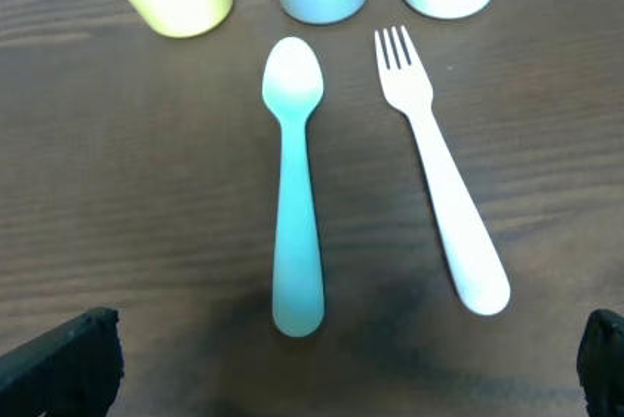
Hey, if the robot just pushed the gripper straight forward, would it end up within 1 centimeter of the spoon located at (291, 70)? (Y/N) N
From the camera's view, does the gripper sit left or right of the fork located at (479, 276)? left
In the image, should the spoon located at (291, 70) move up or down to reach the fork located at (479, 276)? down
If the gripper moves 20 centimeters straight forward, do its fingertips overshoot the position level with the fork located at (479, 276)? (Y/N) Y
